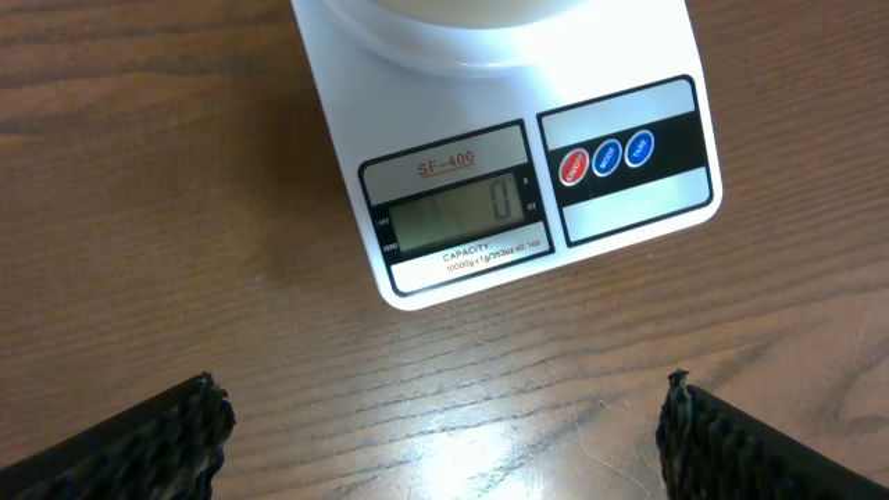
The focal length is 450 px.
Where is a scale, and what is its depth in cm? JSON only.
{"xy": [522, 132], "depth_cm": 17.9}
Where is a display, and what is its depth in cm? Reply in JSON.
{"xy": [452, 215], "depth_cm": 18.0}
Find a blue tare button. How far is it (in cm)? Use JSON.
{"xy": [641, 146], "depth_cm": 18.5}
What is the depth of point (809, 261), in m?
0.21
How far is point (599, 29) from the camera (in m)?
0.18
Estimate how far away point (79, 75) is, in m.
0.19
